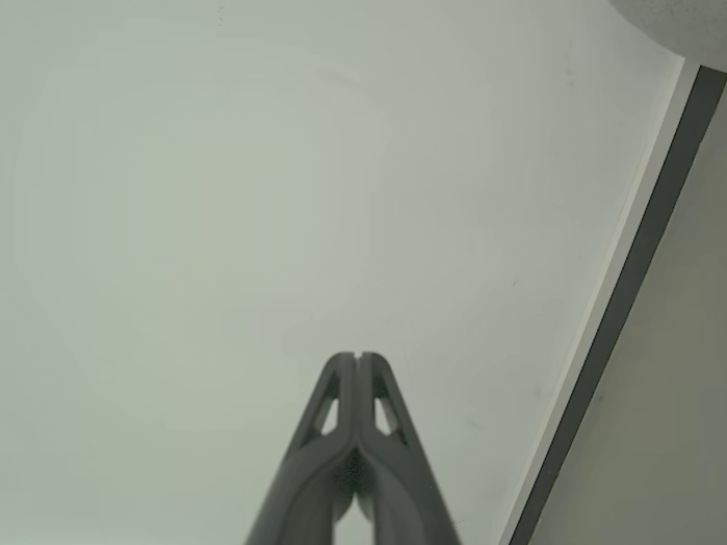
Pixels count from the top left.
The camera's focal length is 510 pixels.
Please report the distance between the lens and the point at <294, 40>. (in centimetres) No need to be exact.
Answer:
around 60 centimeters
Depth reading at the point at <286, 355> in centimetres? No need to be exact.
Answer:
around 79 centimeters
the point at <131, 205> vs the point at <52, 407>, which is further away
Answer:
the point at <52, 407>
Which is nearer in depth, the point at <621, 389> or the point at <197, 512>?
Answer:
the point at <621, 389>
How far from the camera would you say the point at <571, 410> is in centimetres? No need to be exact.
Answer:
around 86 centimeters
Measure the point at <286, 355> to the point at <52, 407>, straight line. (in centimetres) No need to be exact.
Answer:
around 39 centimeters
What is the direct line distance between the point at <621, 389> and the point at <197, 512> in centimetres? No need to be exact.
Answer:
around 79 centimeters
